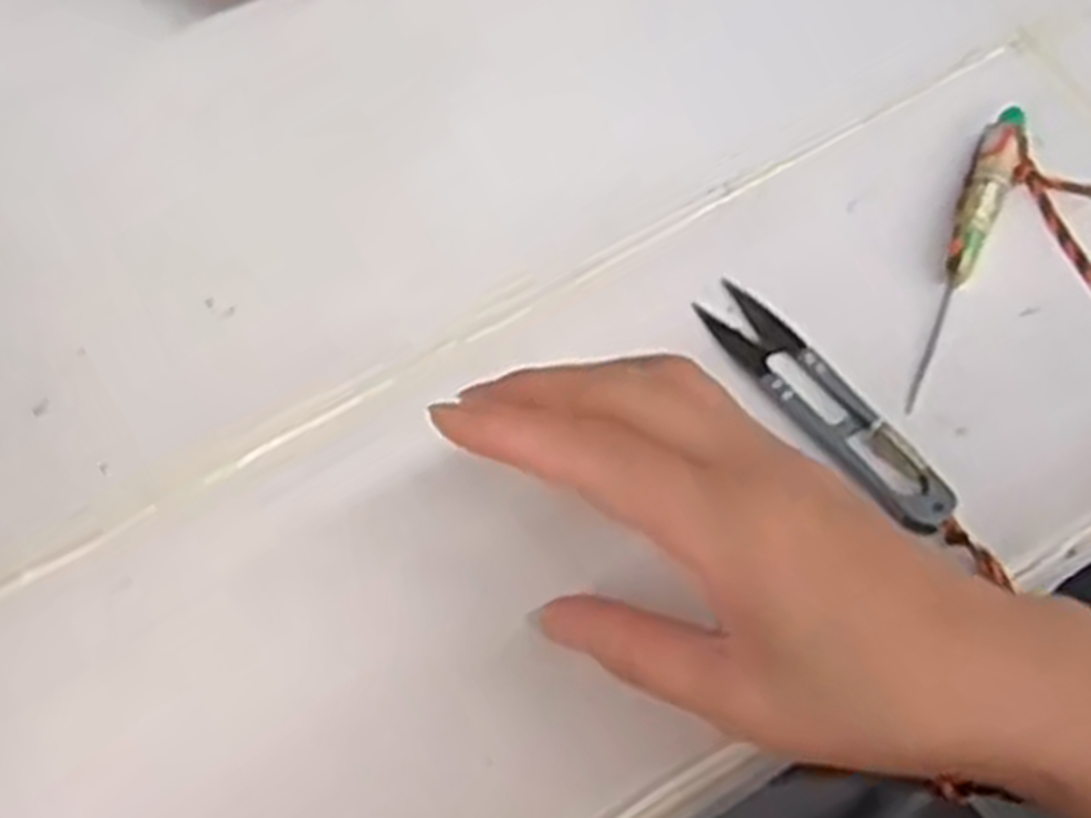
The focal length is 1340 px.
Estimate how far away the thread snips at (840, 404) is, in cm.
41.9
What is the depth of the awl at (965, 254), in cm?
44.0
